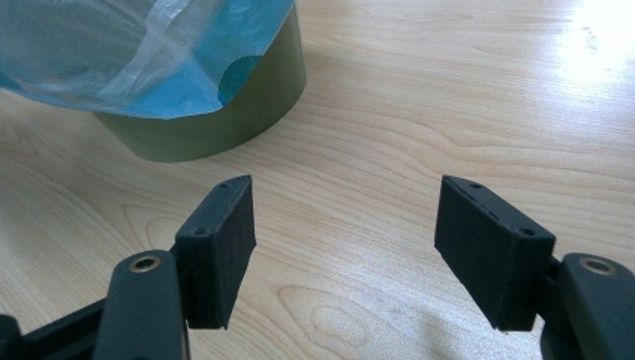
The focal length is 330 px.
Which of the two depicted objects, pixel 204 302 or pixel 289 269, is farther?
pixel 289 269

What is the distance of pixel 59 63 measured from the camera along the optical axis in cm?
16.3

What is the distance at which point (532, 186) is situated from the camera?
0.524ft

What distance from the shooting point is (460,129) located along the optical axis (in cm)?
19.5

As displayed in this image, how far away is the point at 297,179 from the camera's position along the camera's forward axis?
196 mm

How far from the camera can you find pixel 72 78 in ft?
0.553

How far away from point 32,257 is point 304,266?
17.3cm

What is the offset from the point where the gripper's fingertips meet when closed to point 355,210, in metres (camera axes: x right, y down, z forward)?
(0.012, 0.010, 0.060)

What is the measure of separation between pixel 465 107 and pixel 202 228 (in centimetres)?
19.0

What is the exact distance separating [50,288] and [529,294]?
8.83 inches

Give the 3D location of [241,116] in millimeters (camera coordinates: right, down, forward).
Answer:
(-49, -42, 215)

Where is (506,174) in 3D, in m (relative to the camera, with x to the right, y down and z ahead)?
(0.098, -0.002, 0.168)

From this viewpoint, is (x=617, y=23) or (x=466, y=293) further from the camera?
(x=617, y=23)

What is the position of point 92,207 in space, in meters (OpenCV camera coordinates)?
(-0.151, 0.019, 0.217)

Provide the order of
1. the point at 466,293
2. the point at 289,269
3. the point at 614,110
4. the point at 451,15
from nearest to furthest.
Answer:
the point at 466,293 → the point at 289,269 → the point at 614,110 → the point at 451,15

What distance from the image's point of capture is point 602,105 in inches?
7.28

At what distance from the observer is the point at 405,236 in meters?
0.156

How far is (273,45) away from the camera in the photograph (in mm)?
207

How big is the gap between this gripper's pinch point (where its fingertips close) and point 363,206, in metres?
0.063

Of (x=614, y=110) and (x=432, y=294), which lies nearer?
(x=432, y=294)

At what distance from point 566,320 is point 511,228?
0.061ft

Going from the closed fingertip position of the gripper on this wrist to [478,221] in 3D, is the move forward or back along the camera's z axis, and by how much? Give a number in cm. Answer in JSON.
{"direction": "back", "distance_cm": 3.3}

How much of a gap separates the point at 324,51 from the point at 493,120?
16.3 cm

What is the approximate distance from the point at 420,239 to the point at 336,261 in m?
0.041

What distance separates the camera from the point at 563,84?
0.665 feet

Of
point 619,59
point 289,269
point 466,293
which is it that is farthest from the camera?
point 619,59

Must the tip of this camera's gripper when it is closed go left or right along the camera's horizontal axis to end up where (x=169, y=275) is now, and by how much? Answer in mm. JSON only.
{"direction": "left", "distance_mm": 37}
